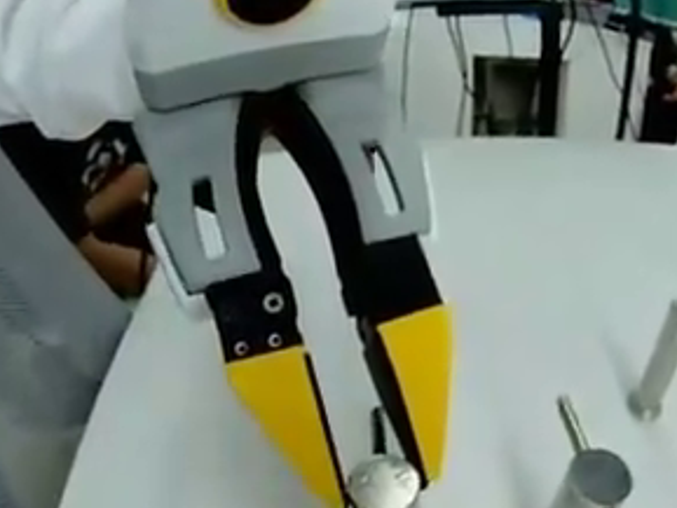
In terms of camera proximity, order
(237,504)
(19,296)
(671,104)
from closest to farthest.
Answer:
(237,504), (19,296), (671,104)

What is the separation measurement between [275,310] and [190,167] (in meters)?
0.05

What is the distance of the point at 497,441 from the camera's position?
0.20 meters

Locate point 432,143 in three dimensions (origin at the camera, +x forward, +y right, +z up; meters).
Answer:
(0.522, 0.099, 0.121)

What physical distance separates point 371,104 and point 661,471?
19.1cm

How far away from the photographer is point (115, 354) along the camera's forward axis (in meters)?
0.29

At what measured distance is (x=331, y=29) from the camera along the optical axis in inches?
5.05

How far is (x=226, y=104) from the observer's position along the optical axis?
146mm

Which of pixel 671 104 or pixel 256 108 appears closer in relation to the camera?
pixel 256 108

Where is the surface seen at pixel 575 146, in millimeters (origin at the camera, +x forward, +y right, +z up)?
(506, 261, 130)

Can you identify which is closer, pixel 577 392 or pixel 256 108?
pixel 256 108

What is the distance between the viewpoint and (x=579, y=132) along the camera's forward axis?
190.2cm

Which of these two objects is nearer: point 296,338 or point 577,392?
point 296,338

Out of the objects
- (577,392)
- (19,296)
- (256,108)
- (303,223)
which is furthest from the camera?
(303,223)

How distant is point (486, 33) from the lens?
5.835 ft

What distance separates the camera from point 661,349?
0.580 feet

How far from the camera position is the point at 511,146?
0.51 m

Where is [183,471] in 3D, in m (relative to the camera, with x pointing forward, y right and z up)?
(0.198, -0.071, -0.095)

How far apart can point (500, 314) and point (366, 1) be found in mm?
199

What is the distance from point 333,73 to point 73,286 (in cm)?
22.1

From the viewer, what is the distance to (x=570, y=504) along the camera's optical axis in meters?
0.11

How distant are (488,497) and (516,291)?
145 mm

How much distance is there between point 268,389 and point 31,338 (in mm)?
200
